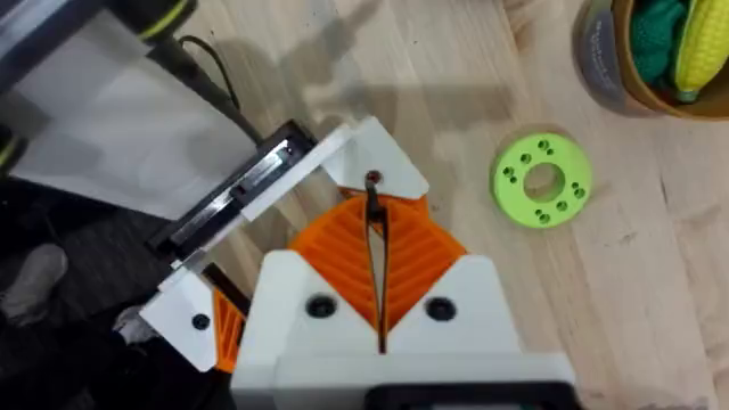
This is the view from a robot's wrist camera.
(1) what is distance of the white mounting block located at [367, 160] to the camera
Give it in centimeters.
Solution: It's roughly 22.1 centimeters from the lens.
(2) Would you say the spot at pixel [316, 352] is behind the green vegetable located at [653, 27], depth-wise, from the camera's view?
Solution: No
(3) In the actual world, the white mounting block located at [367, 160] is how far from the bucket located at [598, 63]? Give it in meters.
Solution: Roughly 0.207 meters in a straight line.
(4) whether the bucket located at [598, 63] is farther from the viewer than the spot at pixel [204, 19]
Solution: No
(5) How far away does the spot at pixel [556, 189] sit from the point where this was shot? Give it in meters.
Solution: I'd estimate 0.371 meters.
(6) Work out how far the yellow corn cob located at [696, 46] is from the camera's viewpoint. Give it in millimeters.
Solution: Maybe 290 millimeters.
